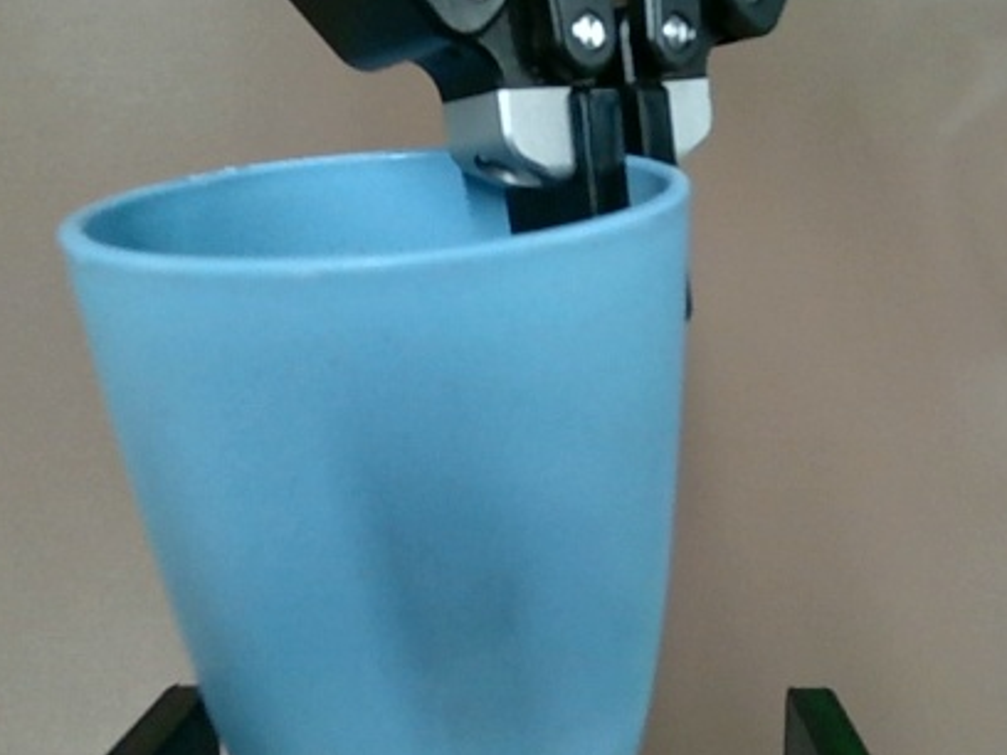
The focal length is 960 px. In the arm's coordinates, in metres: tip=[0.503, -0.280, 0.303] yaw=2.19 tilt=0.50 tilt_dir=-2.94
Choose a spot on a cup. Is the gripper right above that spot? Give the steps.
Cup: pixel (403, 531)
Going straight down, the gripper lands at: (507, 705)
Offset right in the image ≈ -0.021 m
Offset up in the image ≈ 0.020 m
Image right, in the arm's axes = (cos(yaw), sin(yaw)) = (cos(2.19), sin(2.19)) = (-0.580, 0.814)
Image up, in the arm's axes = (-sin(yaw), cos(yaw)) = (-0.814, -0.580)
Move = offset right × image right + offset up × image up = -0.021 × (-0.580, 0.814) + 0.020 × (-0.814, -0.580) = (-0.004, -0.029) m
New position = tip + move = (0.503, -0.280) + (-0.004, -0.029) = (0.499, -0.309) m
Distance to move = √((-0.004)² + (-0.029)²) = 0.029 m
Lined up (within 0.02 m)? 0.029 ≥ 0.02, so no
